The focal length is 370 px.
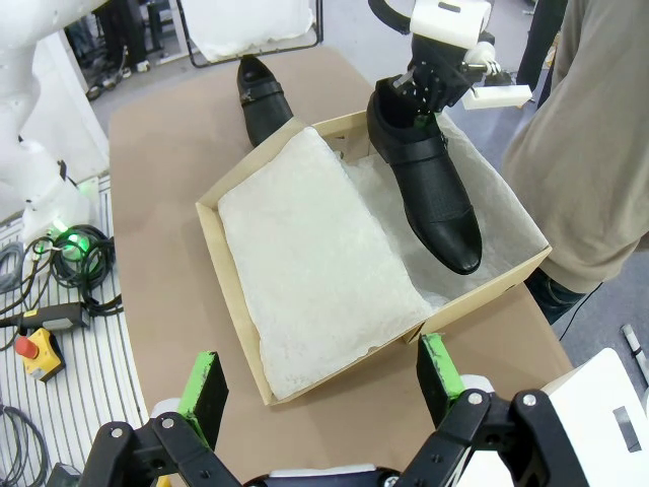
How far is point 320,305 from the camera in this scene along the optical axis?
1.467ft

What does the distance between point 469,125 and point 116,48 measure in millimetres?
2598

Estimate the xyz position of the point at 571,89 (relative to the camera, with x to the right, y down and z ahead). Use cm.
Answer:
(38.9, -25.5, 45.0)

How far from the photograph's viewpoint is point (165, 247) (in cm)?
56.5

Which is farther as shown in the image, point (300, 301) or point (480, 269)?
point (480, 269)

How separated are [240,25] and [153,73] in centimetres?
81.8

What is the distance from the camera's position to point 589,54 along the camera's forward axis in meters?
0.38

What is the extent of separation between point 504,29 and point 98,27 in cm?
374.2

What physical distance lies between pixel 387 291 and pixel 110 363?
1.783ft

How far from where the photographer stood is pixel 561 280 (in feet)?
1.95

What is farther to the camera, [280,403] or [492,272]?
[492,272]

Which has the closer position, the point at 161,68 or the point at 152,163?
the point at 152,163

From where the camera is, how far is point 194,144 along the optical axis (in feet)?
2.25

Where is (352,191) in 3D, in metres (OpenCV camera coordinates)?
(0.035, -0.076, 0.463)

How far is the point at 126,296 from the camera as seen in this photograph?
52.0cm

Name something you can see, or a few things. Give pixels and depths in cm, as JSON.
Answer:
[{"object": "red stop button", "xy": [30, 350], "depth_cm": 51.6}]

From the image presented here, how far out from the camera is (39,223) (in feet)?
2.06

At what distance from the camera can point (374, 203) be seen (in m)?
0.60
